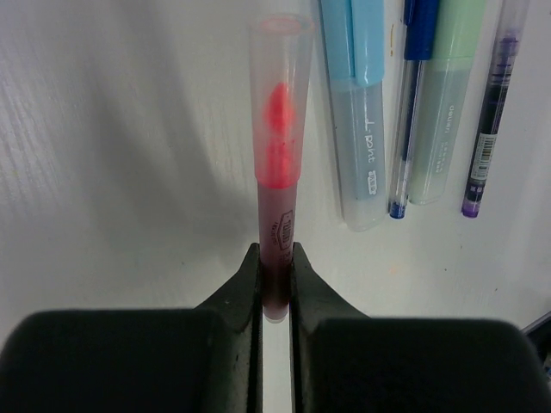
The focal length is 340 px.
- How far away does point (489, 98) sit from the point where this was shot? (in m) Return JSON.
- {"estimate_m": 0.20}
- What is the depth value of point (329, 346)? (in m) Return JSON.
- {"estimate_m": 0.04}
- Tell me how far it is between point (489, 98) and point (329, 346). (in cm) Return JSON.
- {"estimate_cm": 21}
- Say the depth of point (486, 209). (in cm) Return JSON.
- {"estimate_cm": 25}
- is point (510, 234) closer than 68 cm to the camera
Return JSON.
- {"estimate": true}
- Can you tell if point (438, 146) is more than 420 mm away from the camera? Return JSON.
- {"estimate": false}
